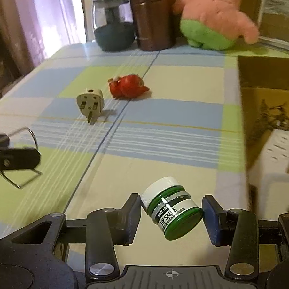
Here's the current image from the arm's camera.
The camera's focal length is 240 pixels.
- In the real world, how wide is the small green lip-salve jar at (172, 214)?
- About 3.5 centimeters
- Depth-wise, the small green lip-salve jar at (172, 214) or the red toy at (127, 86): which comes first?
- The small green lip-salve jar
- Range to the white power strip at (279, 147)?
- About 28.2 centimeters
